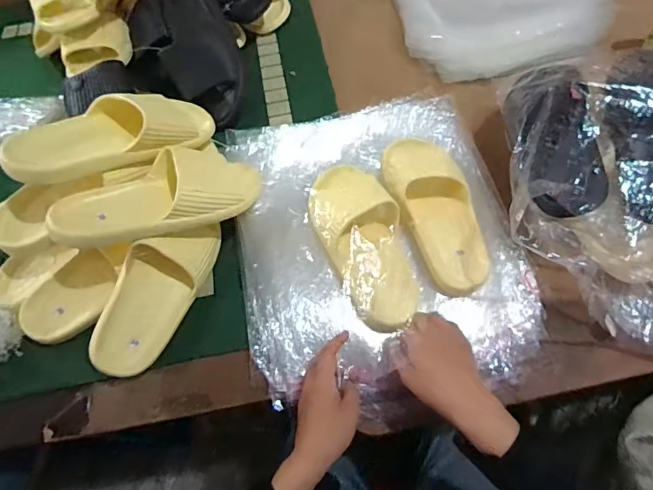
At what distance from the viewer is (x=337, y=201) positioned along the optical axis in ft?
1.87

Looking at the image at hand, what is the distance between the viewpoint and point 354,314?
21.14 inches

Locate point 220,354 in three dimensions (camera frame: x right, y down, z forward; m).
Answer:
(-0.135, 0.141, 0.571)

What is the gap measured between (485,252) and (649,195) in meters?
0.20

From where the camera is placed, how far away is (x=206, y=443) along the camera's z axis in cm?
110.6

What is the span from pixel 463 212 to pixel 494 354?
186 millimetres

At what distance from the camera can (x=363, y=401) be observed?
1.689ft

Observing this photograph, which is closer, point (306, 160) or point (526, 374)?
point (526, 374)

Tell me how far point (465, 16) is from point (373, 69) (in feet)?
0.60

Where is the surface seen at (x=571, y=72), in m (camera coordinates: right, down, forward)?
(0.321, -0.225, 0.538)

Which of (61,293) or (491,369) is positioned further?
(61,293)

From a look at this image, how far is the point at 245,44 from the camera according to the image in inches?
30.73

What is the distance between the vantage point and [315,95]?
2.470 feet

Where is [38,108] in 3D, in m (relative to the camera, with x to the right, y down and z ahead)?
(-0.472, -0.225, 0.761)

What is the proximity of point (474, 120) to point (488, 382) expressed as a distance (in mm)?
417

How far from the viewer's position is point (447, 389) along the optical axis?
426 millimetres

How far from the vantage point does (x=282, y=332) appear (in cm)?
54.4

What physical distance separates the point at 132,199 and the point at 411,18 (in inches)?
21.50

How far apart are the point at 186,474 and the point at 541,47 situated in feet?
3.90

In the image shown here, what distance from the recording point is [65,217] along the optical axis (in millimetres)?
524

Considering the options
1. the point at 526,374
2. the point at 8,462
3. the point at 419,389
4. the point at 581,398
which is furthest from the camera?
the point at 8,462

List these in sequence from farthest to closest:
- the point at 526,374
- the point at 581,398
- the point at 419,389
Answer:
the point at 581,398, the point at 526,374, the point at 419,389

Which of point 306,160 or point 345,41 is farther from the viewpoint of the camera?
point 345,41
